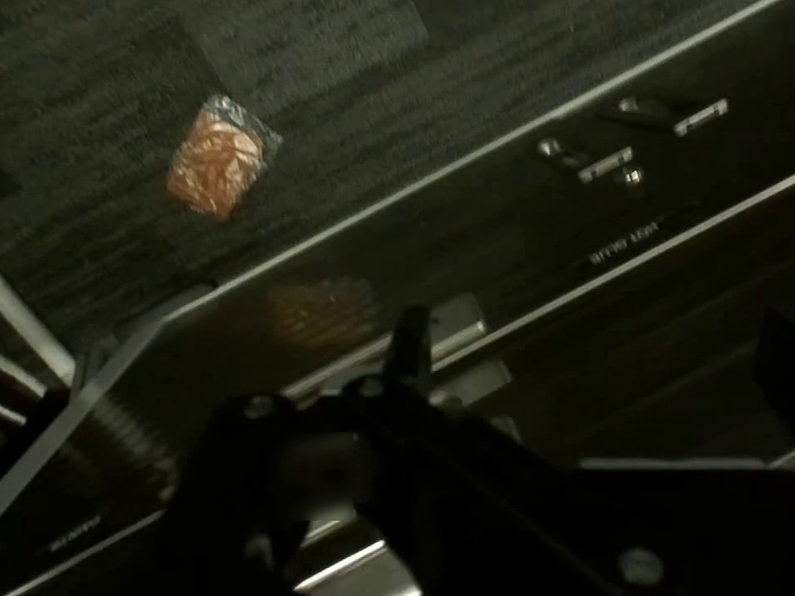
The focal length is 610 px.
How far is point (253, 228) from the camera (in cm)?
106.2
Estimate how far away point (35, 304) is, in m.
1.051
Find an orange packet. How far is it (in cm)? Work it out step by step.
Pixel: (219, 161)
Edges: (188, 205), (251, 112)
Size in the image = √((251 - 188)² + (205 - 112)²) = 112 px
Physical size ≈ 19.2 cm
Distance = focal length × physical size / size in the image = 610 × 19.2 / 112 = 104.6 cm
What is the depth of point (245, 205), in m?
1.046
